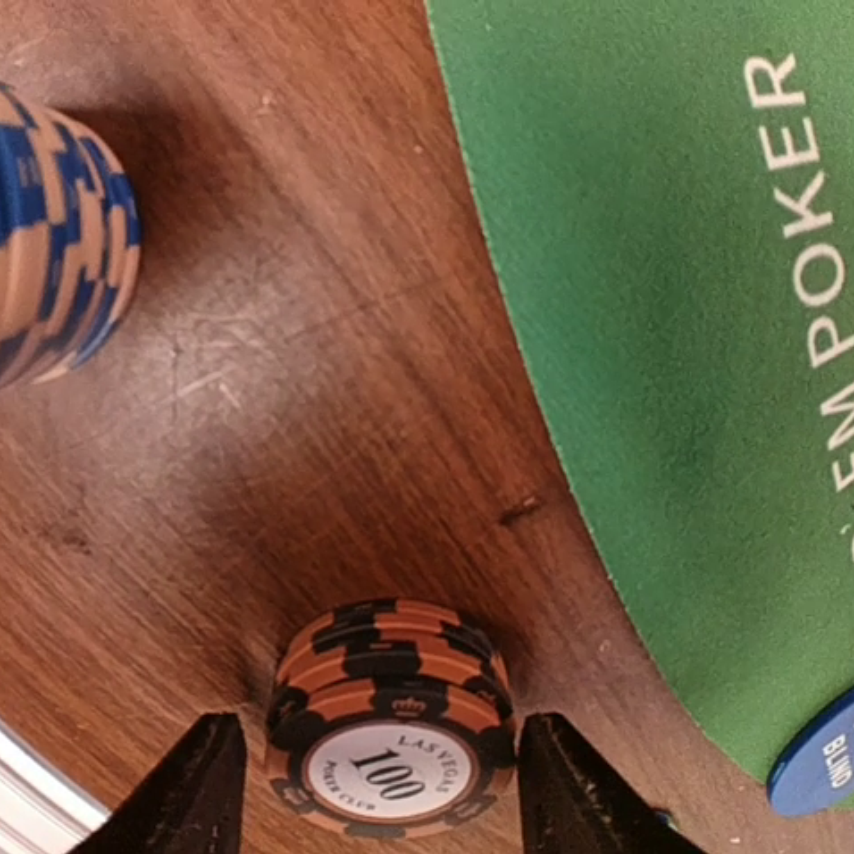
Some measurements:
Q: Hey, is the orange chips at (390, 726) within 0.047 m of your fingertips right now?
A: yes
